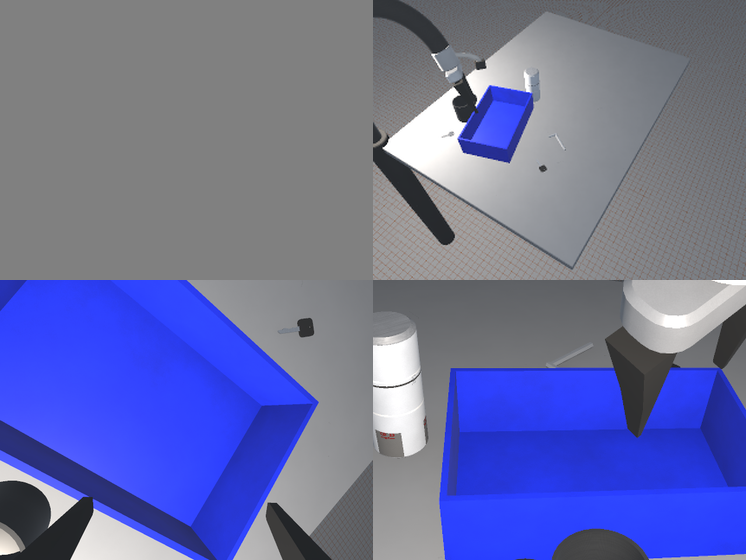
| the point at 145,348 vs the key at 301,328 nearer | the point at 145,348 |
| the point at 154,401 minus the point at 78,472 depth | 50 mm |
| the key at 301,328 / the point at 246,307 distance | 79 mm |
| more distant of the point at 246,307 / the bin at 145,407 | the point at 246,307 |
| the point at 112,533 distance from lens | 247 mm |
